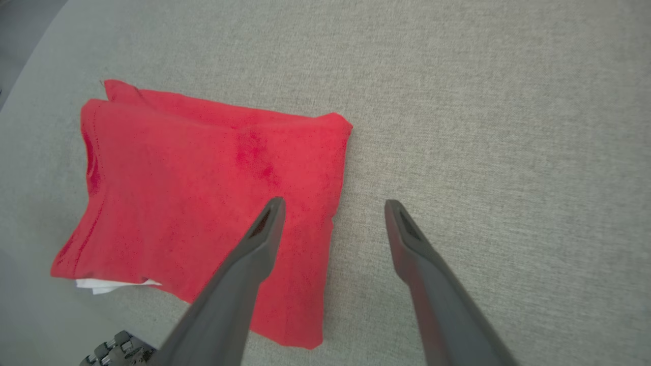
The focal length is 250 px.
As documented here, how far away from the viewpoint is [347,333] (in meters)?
0.163

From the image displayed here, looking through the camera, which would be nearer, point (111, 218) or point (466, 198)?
point (466, 198)

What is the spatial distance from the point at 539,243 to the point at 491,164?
0.053 metres

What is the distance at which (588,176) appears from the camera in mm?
141

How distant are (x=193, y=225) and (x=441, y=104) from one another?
0.186 meters

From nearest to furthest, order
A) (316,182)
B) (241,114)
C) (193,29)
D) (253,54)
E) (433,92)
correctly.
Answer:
(316,182) → (433,92) → (241,114) → (253,54) → (193,29)

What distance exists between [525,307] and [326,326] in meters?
0.119

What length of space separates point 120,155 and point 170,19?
20.0 cm

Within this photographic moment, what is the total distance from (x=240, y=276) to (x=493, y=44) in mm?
218

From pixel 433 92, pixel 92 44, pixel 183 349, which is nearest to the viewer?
pixel 183 349

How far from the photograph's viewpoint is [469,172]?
15.8 centimetres

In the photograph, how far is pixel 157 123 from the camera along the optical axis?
176mm

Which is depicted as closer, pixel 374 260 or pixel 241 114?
pixel 374 260

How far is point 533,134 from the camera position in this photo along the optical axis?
15.3 cm

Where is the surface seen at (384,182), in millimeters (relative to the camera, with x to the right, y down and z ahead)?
(41, 0, 171)

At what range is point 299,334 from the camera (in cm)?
14.8

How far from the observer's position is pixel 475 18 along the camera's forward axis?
18.3cm

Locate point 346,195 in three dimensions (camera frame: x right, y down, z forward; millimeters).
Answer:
(15, 10, 176)

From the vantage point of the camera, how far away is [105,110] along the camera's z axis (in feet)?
0.603

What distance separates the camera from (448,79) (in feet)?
0.576

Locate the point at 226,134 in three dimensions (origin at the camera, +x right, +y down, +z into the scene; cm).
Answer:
(-6.8, -3.3, 17.2)

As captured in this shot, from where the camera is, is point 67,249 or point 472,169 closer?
point 472,169

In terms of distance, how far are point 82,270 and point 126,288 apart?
0.200 feet
